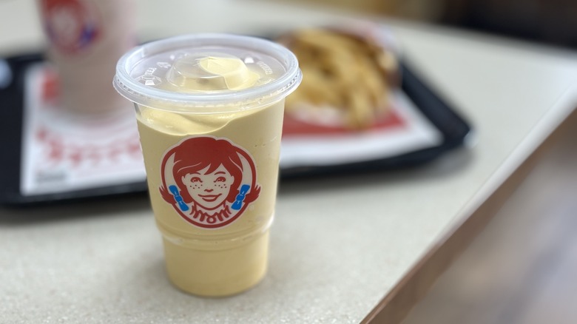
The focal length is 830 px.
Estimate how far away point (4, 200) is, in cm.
52.7
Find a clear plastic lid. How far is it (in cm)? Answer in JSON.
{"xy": [206, 72], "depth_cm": 42.3}
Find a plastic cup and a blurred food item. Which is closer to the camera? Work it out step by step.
Plastic cup: pixel (211, 152), depth ≈ 41.3 cm
Blurred food item: pixel (341, 76), depth ≈ 68.5 cm
Compare the depths: 41.3 < 68.5
Answer: plastic cup
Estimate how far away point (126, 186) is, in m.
0.55
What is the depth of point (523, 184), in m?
0.61
